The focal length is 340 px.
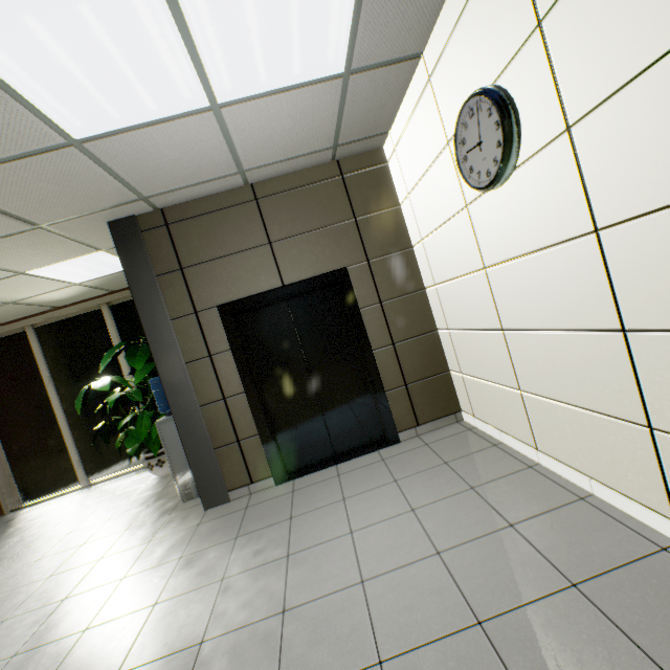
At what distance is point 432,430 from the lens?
392 centimetres

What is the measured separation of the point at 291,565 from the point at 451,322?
259cm

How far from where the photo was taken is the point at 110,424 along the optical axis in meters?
6.36

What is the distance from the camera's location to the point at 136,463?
6.42 meters

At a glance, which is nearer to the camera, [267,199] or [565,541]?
[565,541]

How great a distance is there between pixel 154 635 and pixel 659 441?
3.11 metres

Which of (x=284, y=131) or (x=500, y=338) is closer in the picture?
(x=500, y=338)

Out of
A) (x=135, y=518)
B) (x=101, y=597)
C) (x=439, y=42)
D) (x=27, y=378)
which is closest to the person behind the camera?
(x=439, y=42)

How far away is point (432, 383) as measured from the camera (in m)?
3.93

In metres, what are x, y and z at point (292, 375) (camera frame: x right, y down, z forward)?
(-0.49, 0.47, 3.90)

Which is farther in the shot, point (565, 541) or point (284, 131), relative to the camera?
point (284, 131)

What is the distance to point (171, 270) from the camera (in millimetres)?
3650

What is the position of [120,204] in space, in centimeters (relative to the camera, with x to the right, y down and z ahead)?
(-213, -129, 333)

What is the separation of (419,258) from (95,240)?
3.74 meters

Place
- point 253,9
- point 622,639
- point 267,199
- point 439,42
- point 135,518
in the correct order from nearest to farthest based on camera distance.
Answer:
point 622,639 → point 253,9 → point 439,42 → point 267,199 → point 135,518

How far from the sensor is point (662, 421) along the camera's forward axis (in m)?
1.58

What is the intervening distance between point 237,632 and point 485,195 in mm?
3183

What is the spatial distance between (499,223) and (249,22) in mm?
1911

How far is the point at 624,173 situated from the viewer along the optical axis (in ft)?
4.60

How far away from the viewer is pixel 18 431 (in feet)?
20.4

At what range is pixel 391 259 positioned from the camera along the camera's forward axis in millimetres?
3857

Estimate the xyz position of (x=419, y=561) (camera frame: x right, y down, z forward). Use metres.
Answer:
(0.52, 1.40, 2.07)

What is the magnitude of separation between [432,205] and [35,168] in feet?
10.4
